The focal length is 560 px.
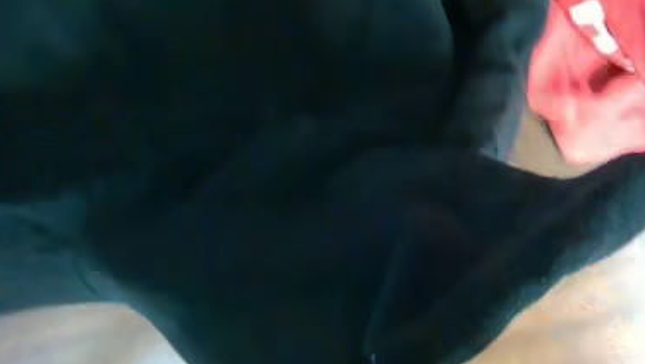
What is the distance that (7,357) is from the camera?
450mm

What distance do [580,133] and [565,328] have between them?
0.123 m

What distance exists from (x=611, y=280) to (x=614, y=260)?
0.042 ft

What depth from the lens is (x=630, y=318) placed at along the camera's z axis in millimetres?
305

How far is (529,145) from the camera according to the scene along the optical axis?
0.975ft

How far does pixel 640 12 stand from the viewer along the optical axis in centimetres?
24.5

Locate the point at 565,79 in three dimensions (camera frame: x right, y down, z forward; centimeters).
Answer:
(12.1, -5.1, 26.5)

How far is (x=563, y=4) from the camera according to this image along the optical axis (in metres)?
0.260

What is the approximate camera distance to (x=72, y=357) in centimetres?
43.2

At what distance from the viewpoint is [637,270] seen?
0.297 m

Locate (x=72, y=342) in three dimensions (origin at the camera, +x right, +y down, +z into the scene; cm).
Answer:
(-18.1, 11.7, 42.7)

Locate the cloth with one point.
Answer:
[268, 217]

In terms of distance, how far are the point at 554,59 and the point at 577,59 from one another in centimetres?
1.1

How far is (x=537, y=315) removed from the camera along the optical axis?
0.321 metres
